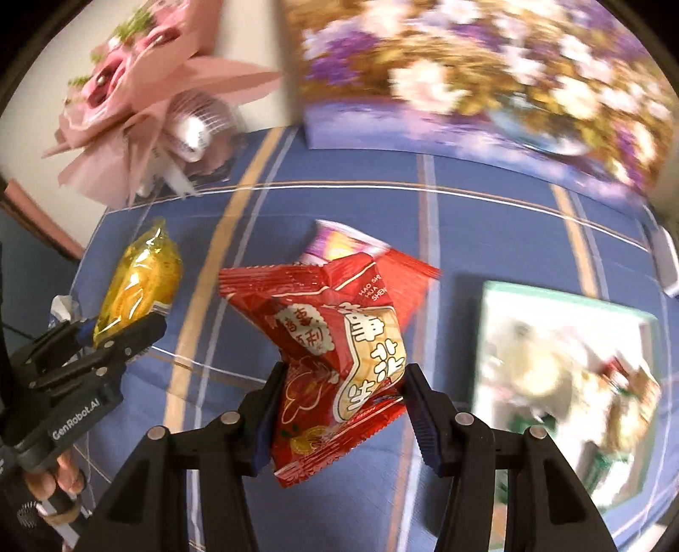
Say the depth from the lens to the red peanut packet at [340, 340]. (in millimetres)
~82 mm.
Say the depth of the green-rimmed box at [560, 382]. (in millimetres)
~136 mm.
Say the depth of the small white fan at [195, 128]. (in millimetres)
~190 mm.
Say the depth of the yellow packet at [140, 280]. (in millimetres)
~124 mm.
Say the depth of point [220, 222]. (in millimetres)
~286 mm.
